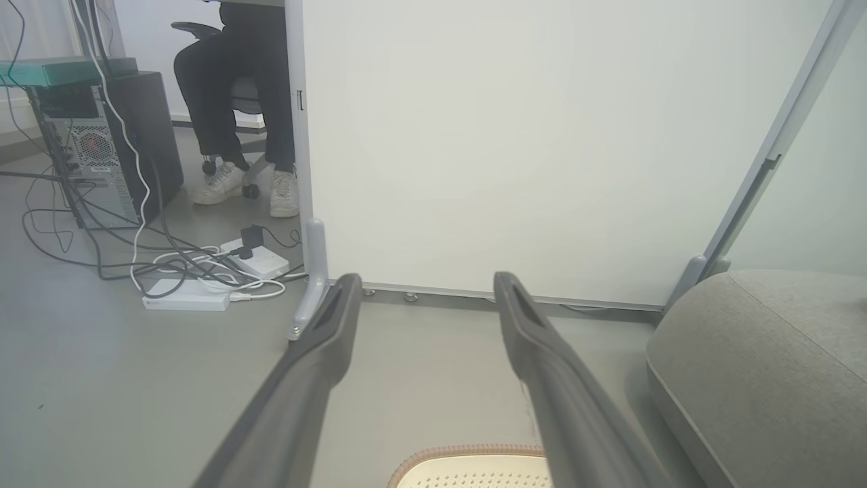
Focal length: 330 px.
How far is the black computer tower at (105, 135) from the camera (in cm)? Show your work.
Physical size ≈ 44.9 cm
Edge pixels: (94, 81), (126, 227)
Size in the image = √((126 − 94)² + (227 − 81)²) = 149 px
Depth = focal length × physical size / size in the image = 330 × 44.9 / 149 = 99.4 cm
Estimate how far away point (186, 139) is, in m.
2.049
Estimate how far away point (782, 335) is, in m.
0.420
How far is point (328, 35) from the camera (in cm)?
56.4
